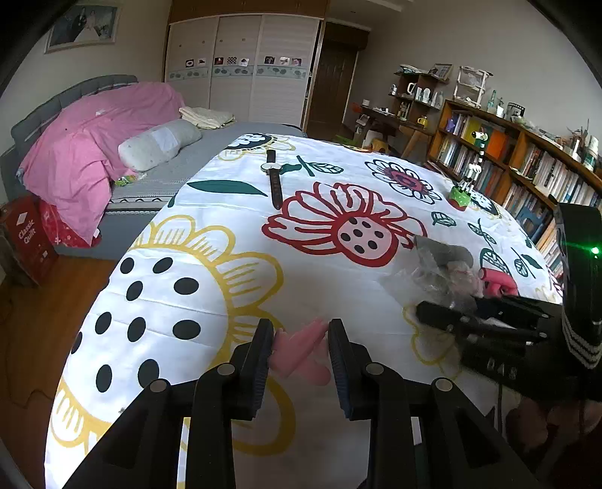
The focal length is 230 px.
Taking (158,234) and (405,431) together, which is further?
(158,234)

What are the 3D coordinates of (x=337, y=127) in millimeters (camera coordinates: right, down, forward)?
(640, -2554, 3733)

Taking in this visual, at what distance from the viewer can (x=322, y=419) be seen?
117 mm

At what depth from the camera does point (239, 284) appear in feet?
0.581

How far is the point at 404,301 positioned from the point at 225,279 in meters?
0.152

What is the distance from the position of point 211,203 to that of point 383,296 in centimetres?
20.8

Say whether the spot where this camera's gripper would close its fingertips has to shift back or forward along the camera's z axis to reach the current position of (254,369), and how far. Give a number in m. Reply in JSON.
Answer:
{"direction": "back", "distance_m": 0.051}

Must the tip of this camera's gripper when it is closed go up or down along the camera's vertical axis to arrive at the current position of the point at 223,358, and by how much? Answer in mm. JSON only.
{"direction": "down", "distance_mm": 25}

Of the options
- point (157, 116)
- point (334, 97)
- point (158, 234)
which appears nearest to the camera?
point (158, 234)

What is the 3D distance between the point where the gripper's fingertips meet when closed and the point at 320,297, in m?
0.053

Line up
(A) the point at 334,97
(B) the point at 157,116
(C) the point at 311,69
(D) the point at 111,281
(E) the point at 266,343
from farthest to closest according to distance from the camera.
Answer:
(A) the point at 334,97
(C) the point at 311,69
(B) the point at 157,116
(D) the point at 111,281
(E) the point at 266,343

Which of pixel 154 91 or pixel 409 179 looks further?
pixel 154 91

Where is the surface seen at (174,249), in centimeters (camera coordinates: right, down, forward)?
(-11.8, -1.5, 19.0)

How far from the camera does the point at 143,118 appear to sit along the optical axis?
3.338 ft

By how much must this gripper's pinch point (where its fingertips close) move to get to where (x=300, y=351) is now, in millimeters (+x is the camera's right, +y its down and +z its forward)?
(-1, 11, -13)

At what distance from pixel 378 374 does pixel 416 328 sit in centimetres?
11.9

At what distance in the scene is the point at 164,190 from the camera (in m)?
0.867

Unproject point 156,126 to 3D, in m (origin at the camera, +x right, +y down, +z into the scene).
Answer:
(-0.916, -0.871, 1.048)

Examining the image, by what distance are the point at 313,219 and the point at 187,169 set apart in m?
1.083

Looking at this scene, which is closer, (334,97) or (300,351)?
(300,351)

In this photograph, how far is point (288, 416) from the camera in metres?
0.116

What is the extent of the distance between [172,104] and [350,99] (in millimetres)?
3949

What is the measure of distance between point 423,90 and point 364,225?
7.462ft

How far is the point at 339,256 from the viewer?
0.215m

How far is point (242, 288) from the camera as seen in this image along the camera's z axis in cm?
17.5

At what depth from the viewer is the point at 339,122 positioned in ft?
13.033

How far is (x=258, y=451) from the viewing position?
0.319ft
